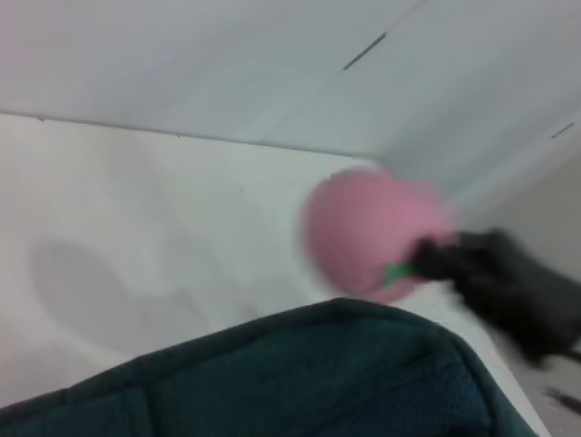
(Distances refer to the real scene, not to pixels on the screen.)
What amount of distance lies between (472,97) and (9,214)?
559mm

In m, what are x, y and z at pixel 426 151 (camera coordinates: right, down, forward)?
(0.165, -0.081, 0.965)

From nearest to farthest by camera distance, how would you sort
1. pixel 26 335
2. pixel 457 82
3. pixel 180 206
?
pixel 26 335 → pixel 180 206 → pixel 457 82

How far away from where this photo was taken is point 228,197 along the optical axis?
0.610 meters

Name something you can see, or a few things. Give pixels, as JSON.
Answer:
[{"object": "peach", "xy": [369, 230]}]

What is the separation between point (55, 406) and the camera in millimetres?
358

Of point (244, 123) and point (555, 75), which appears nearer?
point (244, 123)

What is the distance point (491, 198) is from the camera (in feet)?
4.472

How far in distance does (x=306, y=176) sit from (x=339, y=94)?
0.334 feet

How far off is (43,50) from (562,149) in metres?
1.027

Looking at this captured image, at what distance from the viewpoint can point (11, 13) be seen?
1.260 feet

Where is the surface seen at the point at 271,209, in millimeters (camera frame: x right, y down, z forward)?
(-16, -8, 653)

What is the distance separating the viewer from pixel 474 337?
89.0cm

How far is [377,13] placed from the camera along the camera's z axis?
0.563 metres

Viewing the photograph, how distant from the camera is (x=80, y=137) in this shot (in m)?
0.507

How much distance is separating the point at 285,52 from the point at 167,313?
201 mm

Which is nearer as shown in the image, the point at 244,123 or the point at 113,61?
the point at 113,61

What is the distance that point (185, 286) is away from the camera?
0.507m
